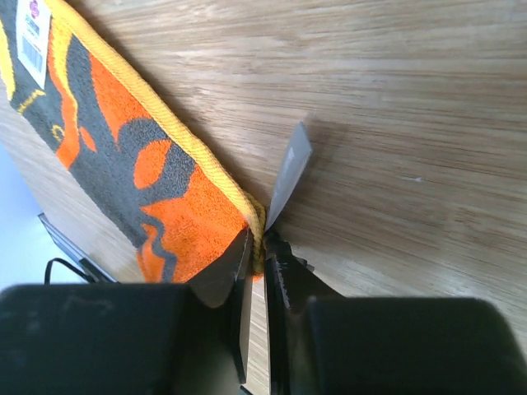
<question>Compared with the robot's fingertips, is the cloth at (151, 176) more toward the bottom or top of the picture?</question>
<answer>Top</answer>
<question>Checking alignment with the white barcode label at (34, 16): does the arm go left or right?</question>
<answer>Left</answer>
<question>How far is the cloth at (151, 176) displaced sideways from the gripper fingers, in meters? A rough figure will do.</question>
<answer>Left 0.06 m</answer>
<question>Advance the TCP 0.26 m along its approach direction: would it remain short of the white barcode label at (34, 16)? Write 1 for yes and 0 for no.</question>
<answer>0</answer>
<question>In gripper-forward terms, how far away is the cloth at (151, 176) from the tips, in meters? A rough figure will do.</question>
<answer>Around 0.04 m</answer>
